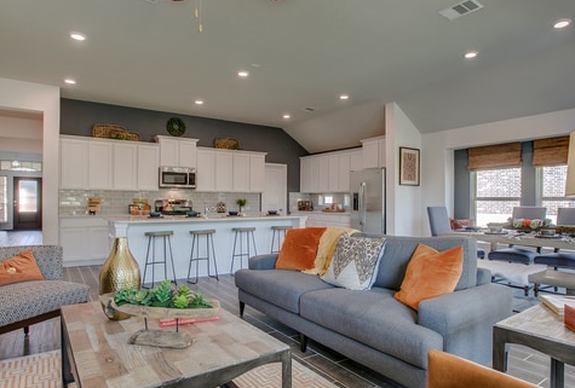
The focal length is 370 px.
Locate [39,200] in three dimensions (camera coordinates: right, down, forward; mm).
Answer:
(-9990, 274, 15343)

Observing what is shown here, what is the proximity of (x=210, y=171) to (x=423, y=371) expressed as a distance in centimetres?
685

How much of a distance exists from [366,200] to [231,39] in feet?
13.6

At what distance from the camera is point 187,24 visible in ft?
13.0

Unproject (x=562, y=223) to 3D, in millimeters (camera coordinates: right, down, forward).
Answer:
(3858, 411, 4948)

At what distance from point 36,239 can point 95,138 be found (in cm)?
600

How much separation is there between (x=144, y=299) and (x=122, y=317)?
34cm

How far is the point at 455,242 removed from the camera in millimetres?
2561

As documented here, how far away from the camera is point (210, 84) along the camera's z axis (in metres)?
5.95

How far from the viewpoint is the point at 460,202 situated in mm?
7056

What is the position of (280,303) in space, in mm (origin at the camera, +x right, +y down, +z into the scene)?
(-55, 910, 2995)

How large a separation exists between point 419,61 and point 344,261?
3.20 metres

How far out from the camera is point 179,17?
3.81m

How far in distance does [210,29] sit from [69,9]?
130 cm

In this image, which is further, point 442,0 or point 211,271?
point 211,271

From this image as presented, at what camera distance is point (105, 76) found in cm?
569

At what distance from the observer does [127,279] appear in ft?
7.93

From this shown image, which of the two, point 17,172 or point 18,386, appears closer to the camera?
point 18,386

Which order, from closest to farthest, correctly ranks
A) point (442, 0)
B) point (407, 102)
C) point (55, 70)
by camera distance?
point (442, 0) → point (55, 70) → point (407, 102)

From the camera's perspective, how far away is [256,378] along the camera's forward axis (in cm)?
242

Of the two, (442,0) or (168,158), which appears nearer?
(442,0)

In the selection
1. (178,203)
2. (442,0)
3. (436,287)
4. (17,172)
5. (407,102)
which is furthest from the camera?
(17,172)

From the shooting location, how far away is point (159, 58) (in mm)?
4920
